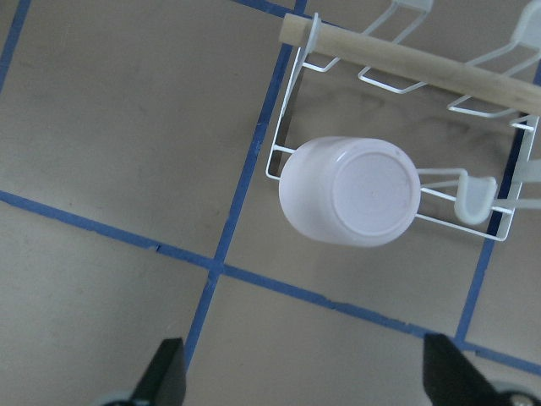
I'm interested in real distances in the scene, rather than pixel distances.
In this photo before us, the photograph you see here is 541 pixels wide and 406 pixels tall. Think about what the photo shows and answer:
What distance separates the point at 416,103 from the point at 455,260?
0.150 meters

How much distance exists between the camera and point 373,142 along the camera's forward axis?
0.204 metres

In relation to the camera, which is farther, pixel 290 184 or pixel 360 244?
pixel 290 184

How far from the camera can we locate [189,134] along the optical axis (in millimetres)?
357

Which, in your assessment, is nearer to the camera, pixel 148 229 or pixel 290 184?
pixel 290 184

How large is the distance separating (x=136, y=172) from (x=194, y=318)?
0.470 feet

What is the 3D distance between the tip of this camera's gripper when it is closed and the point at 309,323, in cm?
21.1

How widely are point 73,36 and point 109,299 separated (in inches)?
9.41

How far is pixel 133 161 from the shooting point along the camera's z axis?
0.356 m

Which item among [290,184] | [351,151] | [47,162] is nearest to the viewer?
[351,151]

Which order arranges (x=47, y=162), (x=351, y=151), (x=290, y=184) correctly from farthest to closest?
(x=47, y=162) > (x=290, y=184) > (x=351, y=151)

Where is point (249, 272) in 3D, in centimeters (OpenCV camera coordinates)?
(-2.1, 6.4, 36.1)

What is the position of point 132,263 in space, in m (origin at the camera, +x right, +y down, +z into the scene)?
(-0.127, 0.055, 0.357)

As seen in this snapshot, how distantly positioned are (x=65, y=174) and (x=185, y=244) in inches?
4.92

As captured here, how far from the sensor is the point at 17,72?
352 millimetres

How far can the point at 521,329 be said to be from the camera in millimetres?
368

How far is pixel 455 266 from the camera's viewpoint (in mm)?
366

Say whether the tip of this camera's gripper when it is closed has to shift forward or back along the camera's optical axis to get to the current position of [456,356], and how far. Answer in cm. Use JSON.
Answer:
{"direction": "back", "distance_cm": 3.5}

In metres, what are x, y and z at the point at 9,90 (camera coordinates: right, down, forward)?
(-0.236, -0.101, 0.352)

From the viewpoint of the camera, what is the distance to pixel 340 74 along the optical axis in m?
0.359

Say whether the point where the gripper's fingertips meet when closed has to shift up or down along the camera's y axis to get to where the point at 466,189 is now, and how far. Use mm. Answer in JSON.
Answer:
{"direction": "up", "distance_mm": 65}

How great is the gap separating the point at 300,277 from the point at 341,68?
196 mm

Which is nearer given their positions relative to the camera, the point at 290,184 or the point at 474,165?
the point at 290,184

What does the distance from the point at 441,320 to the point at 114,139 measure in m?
0.344

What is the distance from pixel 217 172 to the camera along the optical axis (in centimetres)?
35.8

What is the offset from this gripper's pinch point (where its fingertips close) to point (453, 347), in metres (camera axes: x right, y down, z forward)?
(0.049, -0.009, -0.029)

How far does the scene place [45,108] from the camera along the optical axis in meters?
0.353
